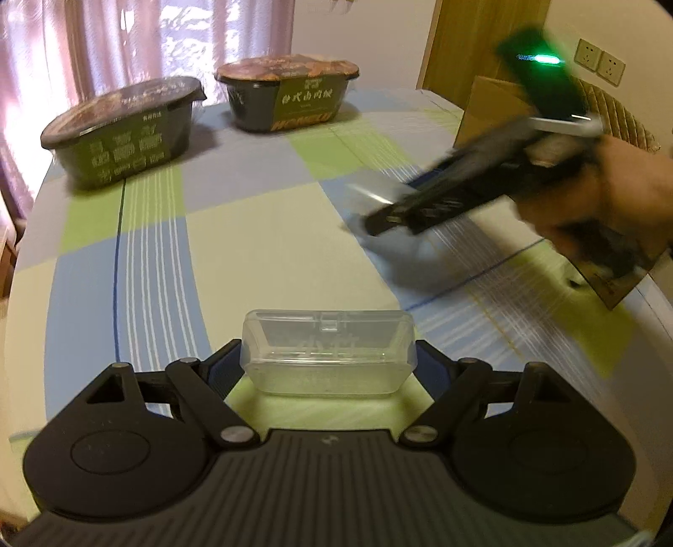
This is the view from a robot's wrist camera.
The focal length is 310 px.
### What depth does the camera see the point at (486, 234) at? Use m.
Roughly 0.317 m from the viewpoint.

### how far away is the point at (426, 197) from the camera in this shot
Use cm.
Approximately 18.9 cm.

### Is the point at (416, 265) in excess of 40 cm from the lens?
no

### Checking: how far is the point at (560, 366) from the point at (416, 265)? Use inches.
Roughly 6.5 in.

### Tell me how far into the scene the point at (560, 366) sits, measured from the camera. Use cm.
Approximately 21.7 cm.

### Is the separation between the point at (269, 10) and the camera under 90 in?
yes

